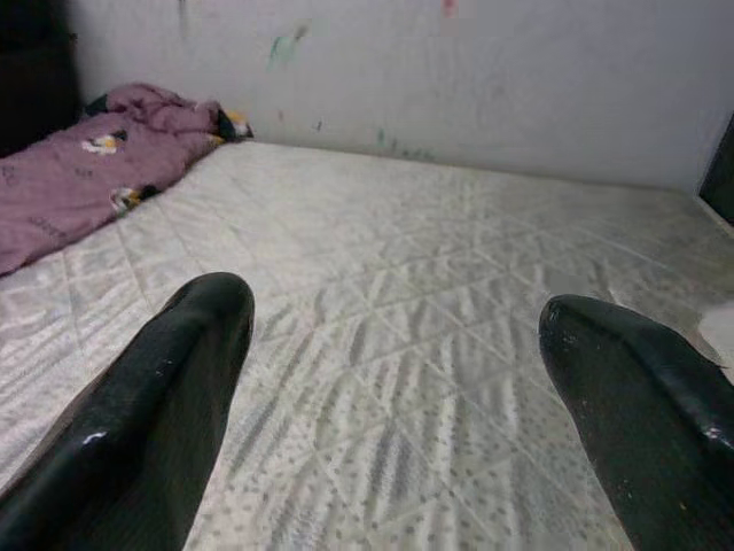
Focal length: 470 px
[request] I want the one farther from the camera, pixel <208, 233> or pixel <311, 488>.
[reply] pixel <208, 233>
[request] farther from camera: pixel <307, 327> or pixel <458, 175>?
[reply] pixel <458, 175>
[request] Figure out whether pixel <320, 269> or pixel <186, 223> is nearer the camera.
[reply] pixel <320, 269>
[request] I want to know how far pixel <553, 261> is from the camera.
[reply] 85.6 centimeters
